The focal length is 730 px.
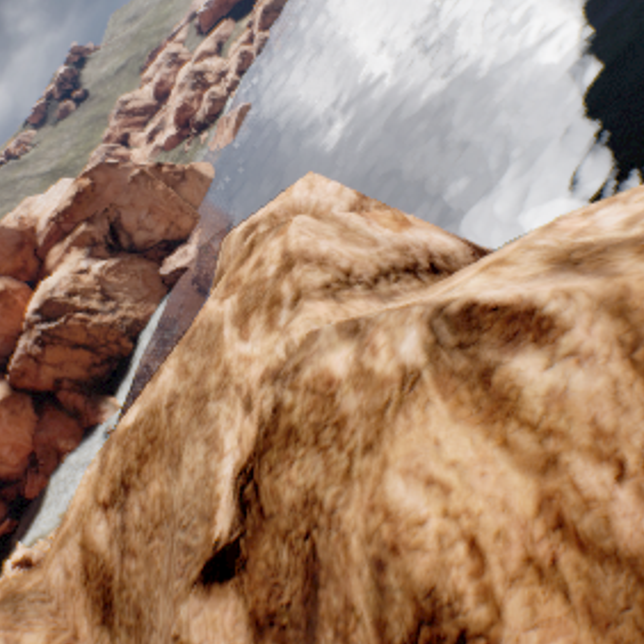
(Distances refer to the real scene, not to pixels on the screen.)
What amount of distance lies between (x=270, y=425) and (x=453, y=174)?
2357 inches

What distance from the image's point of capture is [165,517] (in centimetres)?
458

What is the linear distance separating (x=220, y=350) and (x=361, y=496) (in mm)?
1905

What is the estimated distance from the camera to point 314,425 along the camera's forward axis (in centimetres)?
313

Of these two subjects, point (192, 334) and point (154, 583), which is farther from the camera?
point (192, 334)

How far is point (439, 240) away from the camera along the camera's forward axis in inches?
171

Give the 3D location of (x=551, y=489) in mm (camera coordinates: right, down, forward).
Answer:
(610, 431, 2211)

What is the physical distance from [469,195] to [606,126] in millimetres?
11731

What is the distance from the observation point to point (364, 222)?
4455 mm

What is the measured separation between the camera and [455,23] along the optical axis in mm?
74797

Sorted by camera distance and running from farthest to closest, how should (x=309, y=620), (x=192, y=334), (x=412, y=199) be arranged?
(x=412, y=199), (x=192, y=334), (x=309, y=620)

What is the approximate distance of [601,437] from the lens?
2.17m

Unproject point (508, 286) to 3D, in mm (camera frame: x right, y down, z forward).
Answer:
(613, -144, 2580)

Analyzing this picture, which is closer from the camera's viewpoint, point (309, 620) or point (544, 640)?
point (544, 640)

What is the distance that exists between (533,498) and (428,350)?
2.01 feet

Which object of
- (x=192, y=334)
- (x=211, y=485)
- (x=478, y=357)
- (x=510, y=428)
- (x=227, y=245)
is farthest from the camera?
(x=227, y=245)

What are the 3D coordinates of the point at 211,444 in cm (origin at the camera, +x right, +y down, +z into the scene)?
(-60, 61, 396)

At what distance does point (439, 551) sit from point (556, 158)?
52632mm

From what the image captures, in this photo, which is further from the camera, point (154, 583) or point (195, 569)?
point (154, 583)

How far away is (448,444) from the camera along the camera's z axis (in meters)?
2.47

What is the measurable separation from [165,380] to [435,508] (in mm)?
3017

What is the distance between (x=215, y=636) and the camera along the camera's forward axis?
10.7ft

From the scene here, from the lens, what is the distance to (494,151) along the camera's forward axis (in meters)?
57.6
